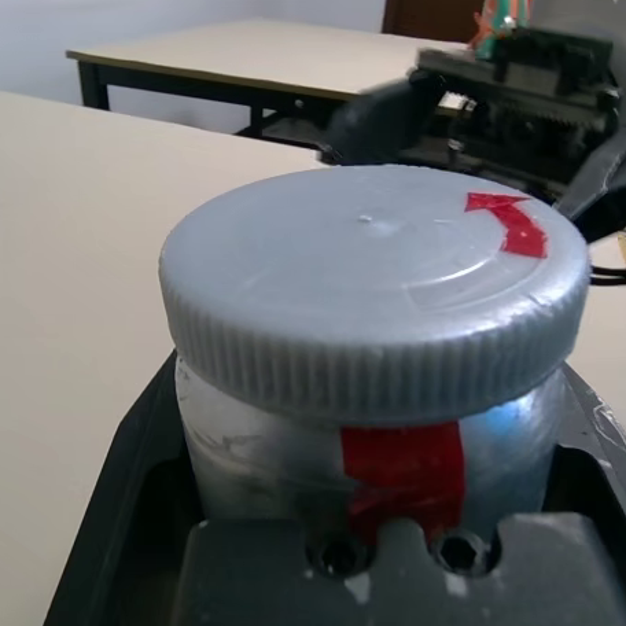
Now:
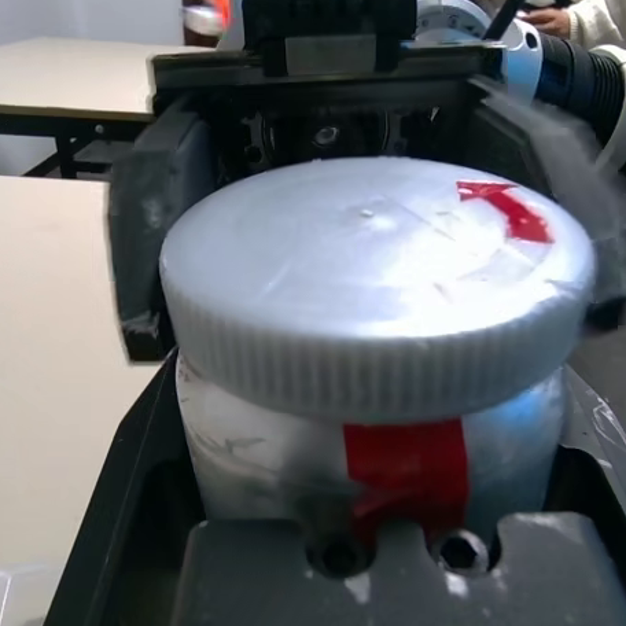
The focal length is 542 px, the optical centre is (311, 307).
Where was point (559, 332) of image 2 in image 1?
on the gripper
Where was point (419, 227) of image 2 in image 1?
moved
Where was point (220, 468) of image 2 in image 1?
on the gripper
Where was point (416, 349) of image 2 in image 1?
moved
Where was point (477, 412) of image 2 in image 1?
on the gripper
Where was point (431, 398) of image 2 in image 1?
on the gripper
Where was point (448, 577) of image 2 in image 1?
on the gripper
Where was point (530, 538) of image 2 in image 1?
on the gripper
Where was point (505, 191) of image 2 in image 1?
on the gripper
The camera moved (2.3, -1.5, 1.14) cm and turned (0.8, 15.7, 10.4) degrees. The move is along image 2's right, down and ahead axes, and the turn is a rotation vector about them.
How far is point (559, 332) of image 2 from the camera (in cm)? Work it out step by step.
Match in image 1: it moves with the camera, so can't triangulate
Depth by eye: about 6.5 cm
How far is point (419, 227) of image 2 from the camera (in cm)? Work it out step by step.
Match in image 1: it moved, so can't triangulate
Depth by eye: about 7.9 cm
